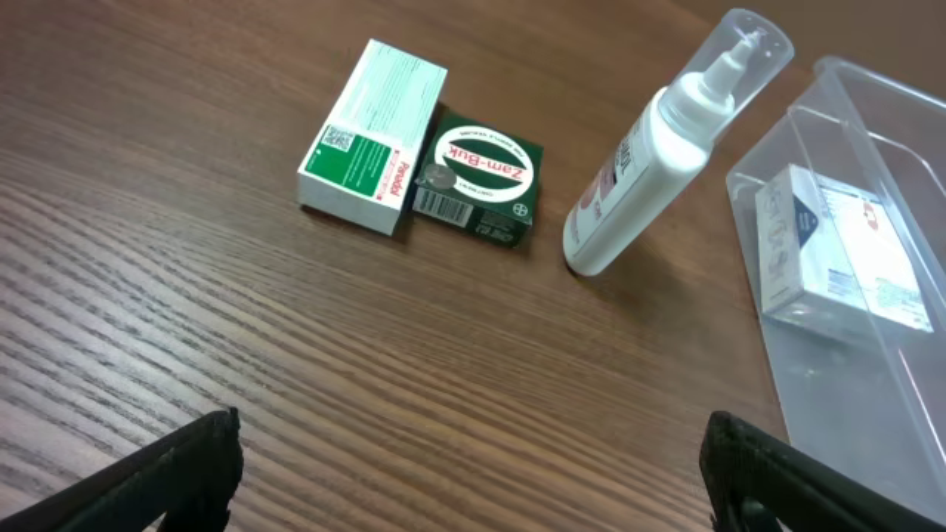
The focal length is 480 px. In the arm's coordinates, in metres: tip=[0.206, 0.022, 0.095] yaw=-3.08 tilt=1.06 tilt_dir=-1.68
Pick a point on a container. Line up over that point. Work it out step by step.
Container: pixel (859, 133)
Going straight down, the gripper lands at: (385, 504)
Offset right in the image: about 0.221 m
Offset up in the image: about 0.178 m
Image right, in the arm's axes = (cos(yaw), sin(yaw)) = (cos(-3.08), sin(-3.08)) = (-0.998, -0.062)
Image up, in the arm's axes = (-sin(yaw), cos(yaw)) = (0.062, -0.998)
Move = offset right * image right + offset up * image up = 0.221 * (-0.998, -0.062) + 0.178 * (0.062, -0.998) = (-0.210, -0.191) m
Target = tip + move = (0.206, 0.022) + (-0.210, -0.191) = (-0.004, -0.169) m
Distance to move = sqrt((-0.210)^2 + (-0.191)^2) = 0.284 m
Lined up before moving (within 0.02 m)? 0.284 >= 0.02, so no
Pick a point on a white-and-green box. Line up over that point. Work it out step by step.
White-and-green box: pixel (359, 163)
Going straight down, the gripper lands at: (385, 504)
Offset right in the image: about -0.032 m
Offset up in the image: about 0.147 m
Image right, in the arm's axes = (cos(yaw), sin(yaw)) = (cos(-3.08), sin(-3.08)) = (-0.998, -0.062)
Image up, in the arm's axes = (-sin(yaw), cos(yaw)) = (0.062, -0.998)
Move = offset right * image right + offset up * image up = -0.032 * (-0.998, -0.062) + 0.147 * (0.062, -0.998) = (0.041, -0.145) m
Target = tip + move = (0.206, 0.022) + (0.041, -0.145) = (0.247, -0.123) m
Distance to move = sqrt(0.041^2 + (-0.145)^2) = 0.151 m
Lined up before moving (within 0.02 m)? 0.151 >= 0.02, so no
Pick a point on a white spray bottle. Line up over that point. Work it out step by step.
White spray bottle: pixel (665, 148)
Going straight down, the gripper lands at: (385, 504)
Offset right in the image: about 0.089 m
Offset up in the image: about 0.127 m
Image right, in the arm's axes = (cos(yaw), sin(yaw)) = (cos(-3.08), sin(-3.08)) = (-0.998, -0.062)
Image up, in the arm's axes = (-sin(yaw), cos(yaw)) = (0.062, -0.998)
Move = offset right * image right + offset up * image up = 0.089 * (-0.998, -0.062) + 0.127 * (0.062, -0.998) = (-0.081, -0.132) m
Target = tip + move = (0.206, 0.022) + (-0.081, -0.132) = (0.125, -0.110) m
Distance to move = sqrt((-0.081)^2 + (-0.132)^2) = 0.155 m
Lined up before moving (within 0.02 m)? 0.155 >= 0.02, so no
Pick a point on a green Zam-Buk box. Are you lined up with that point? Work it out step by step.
Green Zam-Buk box: pixel (478, 178)
Going straight down, the gripper lands at: (385, 504)
Offset right in the image: about 0.030 m
Offset up in the image: about 0.155 m
Image right, in the arm's axes = (cos(yaw), sin(yaw)) = (cos(-3.08), sin(-3.08)) = (-0.998, -0.062)
Image up, in the arm's axes = (-sin(yaw), cos(yaw)) = (0.062, -0.998)
Move = offset right * image right + offset up * image up = 0.030 * (-0.998, -0.062) + 0.155 * (0.062, -0.998) = (-0.020, -0.157) m
Target = tip + move = (0.206, 0.022) + (-0.020, -0.157) = (0.186, -0.135) m
Distance to move = sqrt((-0.020)^2 + (-0.157)^2) = 0.158 m
Lined up (within 0.02 m)? 0.158 >= 0.02, so no
